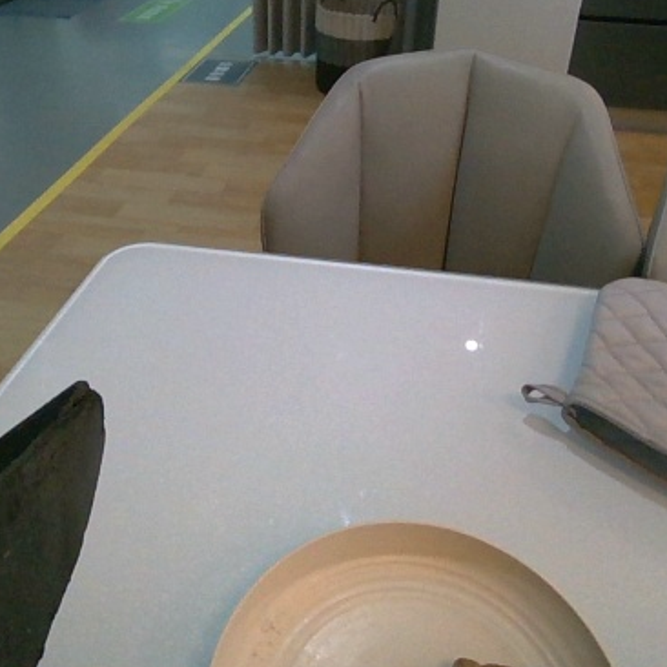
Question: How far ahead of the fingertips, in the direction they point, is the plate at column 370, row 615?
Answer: 204 mm

